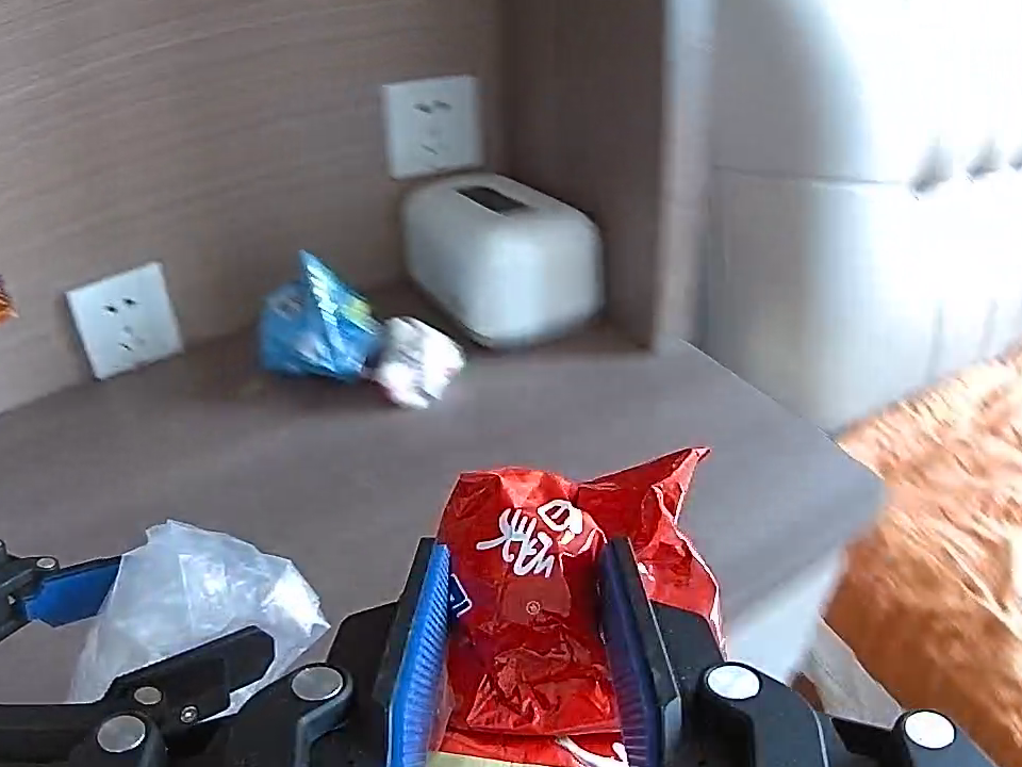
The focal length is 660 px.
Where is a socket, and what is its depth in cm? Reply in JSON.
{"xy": [128, 325], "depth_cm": 46.9}
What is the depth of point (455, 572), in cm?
12.7
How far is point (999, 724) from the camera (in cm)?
45.5
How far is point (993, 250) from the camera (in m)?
0.753
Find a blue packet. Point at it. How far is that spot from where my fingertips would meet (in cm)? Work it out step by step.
Where the fingertips would meet: at (530, 583), depth ≈ 12.9 cm
Blue packet: at (316, 325), depth ≈ 42.4 cm
Forward = object depth - fingertip depth = 42.4 - 12.9 = 29.5 cm
Right of the fingertips ≈ -14.1 cm
Down from the fingertips ≈ -8.9 cm
Distance = √(forward² + right² + down²) = √(29.5² + (-14.1)² + (-8.9)²) = 33.9 cm
